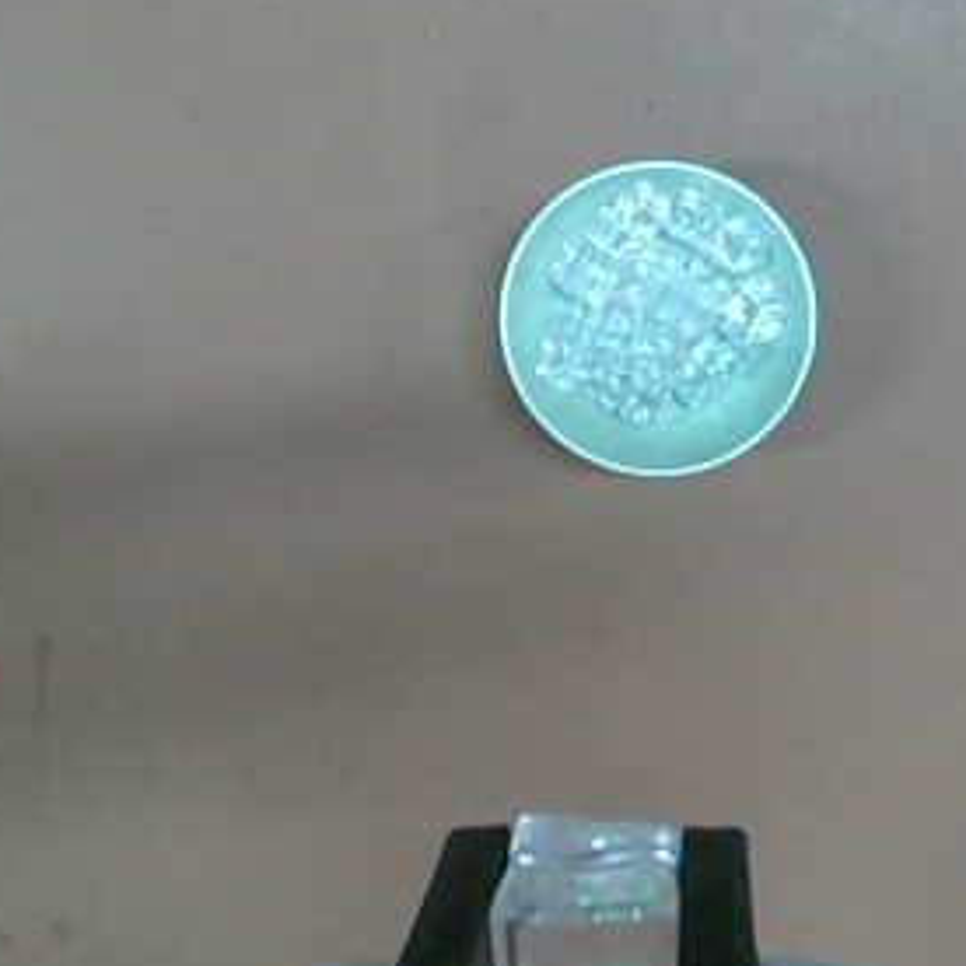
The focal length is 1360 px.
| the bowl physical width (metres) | 0.136 |
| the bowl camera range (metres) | 0.593 |
